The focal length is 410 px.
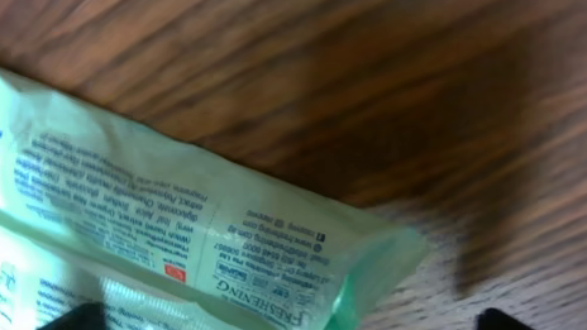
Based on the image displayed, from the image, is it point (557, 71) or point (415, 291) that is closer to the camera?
point (557, 71)

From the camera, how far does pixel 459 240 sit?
9.9cm

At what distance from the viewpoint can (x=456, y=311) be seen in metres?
0.107

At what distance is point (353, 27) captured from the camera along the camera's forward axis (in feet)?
0.282

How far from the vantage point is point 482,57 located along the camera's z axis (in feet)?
0.277

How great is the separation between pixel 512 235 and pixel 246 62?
74 millimetres

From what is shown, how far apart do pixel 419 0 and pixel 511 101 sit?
2.9 cm

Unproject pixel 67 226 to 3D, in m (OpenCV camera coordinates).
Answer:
(-0.053, 0.014, 0.095)

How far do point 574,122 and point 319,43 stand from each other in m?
0.056

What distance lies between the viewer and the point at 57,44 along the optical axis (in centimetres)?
9.7

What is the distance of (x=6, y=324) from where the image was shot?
0.345 feet

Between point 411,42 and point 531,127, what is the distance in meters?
0.032

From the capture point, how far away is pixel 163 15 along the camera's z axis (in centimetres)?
9.1

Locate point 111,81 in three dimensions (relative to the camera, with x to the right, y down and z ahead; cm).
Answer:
(-4.3, -2.0, 9.8)

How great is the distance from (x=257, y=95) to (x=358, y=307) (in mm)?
53

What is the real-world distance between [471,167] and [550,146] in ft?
0.055

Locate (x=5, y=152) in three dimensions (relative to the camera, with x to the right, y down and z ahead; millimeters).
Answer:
(-65, -3, 91)

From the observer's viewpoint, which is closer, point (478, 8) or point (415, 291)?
point (478, 8)

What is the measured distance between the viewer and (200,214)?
88mm

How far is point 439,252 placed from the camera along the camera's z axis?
0.101 m
